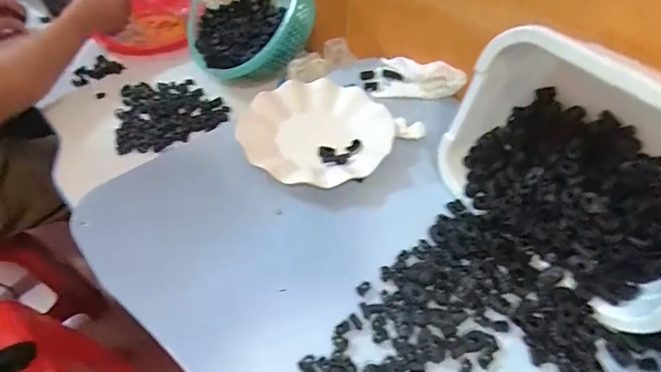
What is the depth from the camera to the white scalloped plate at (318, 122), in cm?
49.1
